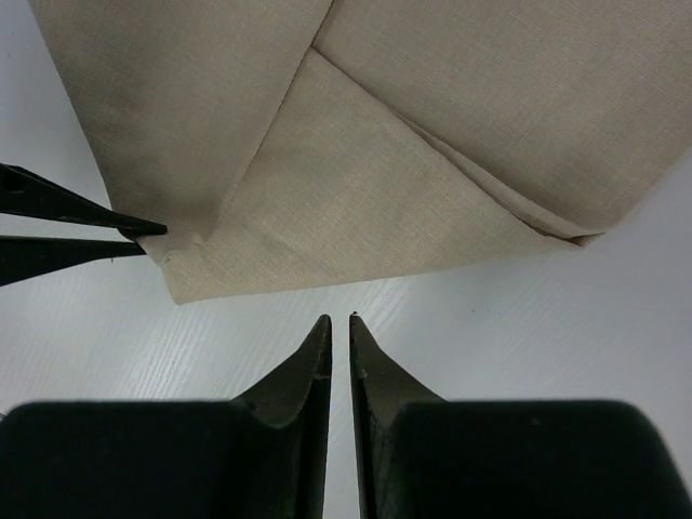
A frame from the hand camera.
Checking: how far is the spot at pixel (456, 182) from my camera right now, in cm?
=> 19.9 centimeters
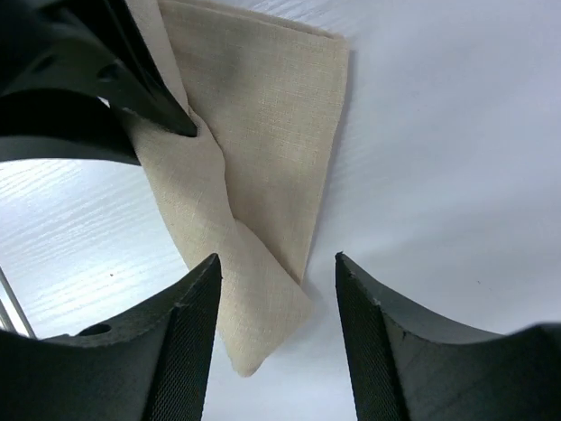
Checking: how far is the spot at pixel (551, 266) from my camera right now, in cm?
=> 18.6 centimeters
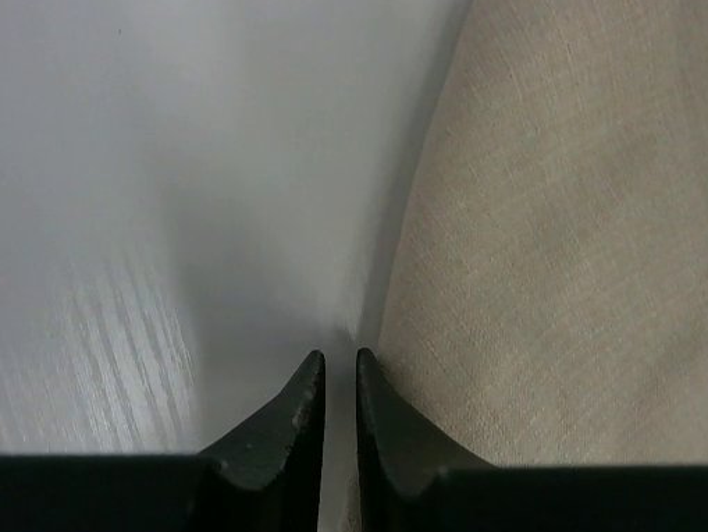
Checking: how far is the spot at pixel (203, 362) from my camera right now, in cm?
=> 14.0 centimeters
